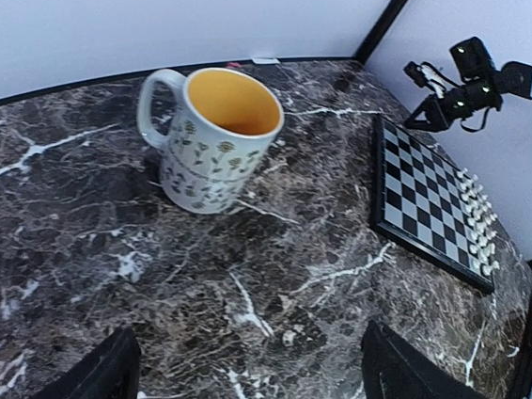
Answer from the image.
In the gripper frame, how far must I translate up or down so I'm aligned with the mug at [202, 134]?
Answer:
18 millimetres up
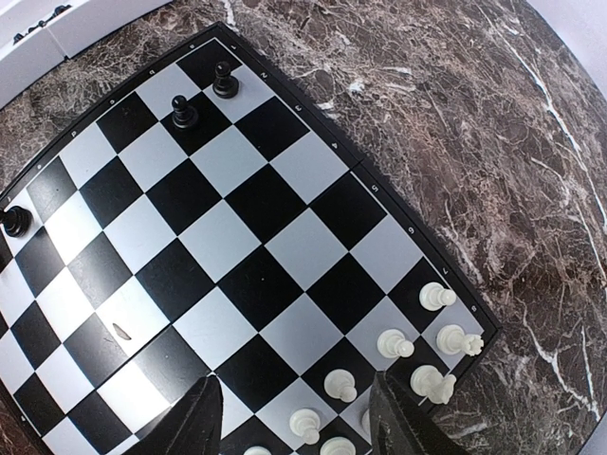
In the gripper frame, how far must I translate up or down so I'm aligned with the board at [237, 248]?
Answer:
7 millimetres up
